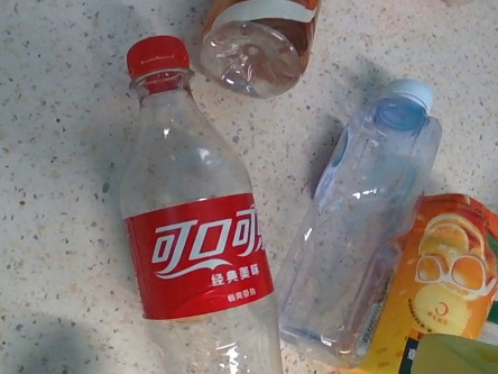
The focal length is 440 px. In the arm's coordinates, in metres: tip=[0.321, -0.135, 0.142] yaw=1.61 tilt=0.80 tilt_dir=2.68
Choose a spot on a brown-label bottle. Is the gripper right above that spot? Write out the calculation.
Brown-label bottle: pixel (258, 35)
Where the gripper would land: (76, 316)
Gap right in the image ≈ 0.067 m
Gap up in the image ≈ 0.131 m
Image right, in the arm's axes = (cos(yaw), sin(yaw)) = (cos(1.61), sin(1.61)) = (-0.039, 0.999)
Image up, in the arm's axes = (-sin(yaw), cos(yaw)) = (-0.999, -0.039)
Move = gap right × image right + gap up × image up = 0.067 × (-0.039, 0.999) + 0.131 × (-0.999, -0.039) = (-0.133, 0.062) m
Target = tip + move = (0.321, -0.135) + (-0.133, 0.062) = (0.188, -0.073) m
Distance to move = √((-0.133)² + 0.062²) = 0.147 m
Lined up (within 0.02 m)? 0.147 ≥ 0.02, so no
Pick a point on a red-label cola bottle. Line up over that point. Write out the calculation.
Red-label cola bottle: pixel (187, 201)
Where the gripper would land: (76, 316)
Gap right in the image ≈ 0.032 m
Gap up in the image ≈ 0.049 m
Image right, in the arm's axes = (cos(yaw), sin(yaw)) = (cos(1.61), sin(1.61)) = (-0.039, 0.999)
Image up, in the arm's axes = (-sin(yaw), cos(yaw)) = (-0.999, -0.039)
Move = gap right × image right + gap up × image up = 0.032 × (-0.039, 0.999) + 0.049 × (-0.999, -0.039) = (-0.050, 0.030) m
Target = tip + move = (0.321, -0.135) + (-0.050, 0.030) = (0.271, -0.105) m
Distance to move = √((-0.050)² + 0.030²) = 0.058 m
Lined up before the move (within 0.02 m)? 0.058 ≥ 0.02, so no
